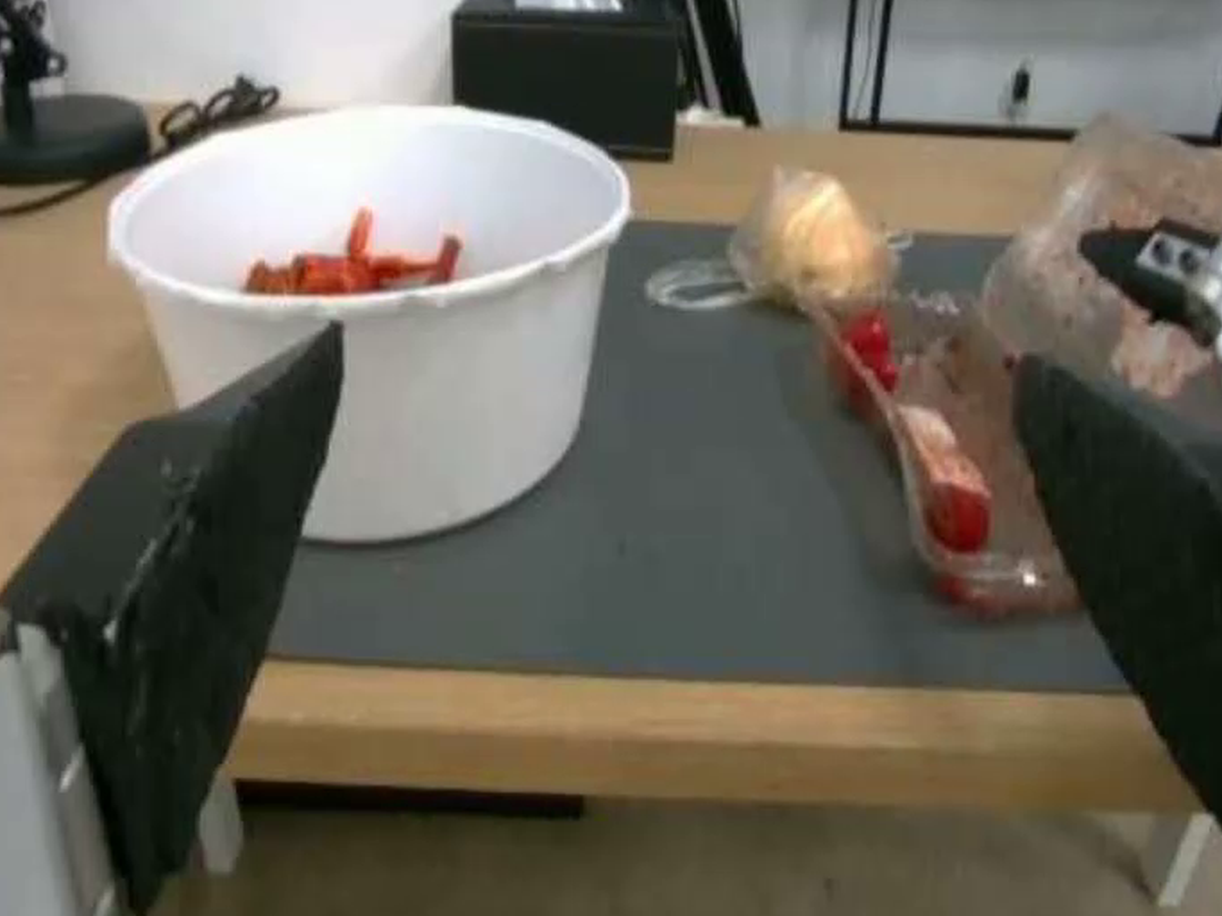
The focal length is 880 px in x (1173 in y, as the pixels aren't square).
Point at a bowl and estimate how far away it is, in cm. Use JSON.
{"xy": [376, 305], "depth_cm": 30.7}
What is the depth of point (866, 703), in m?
0.311
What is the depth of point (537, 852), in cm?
121.9
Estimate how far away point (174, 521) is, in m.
0.085
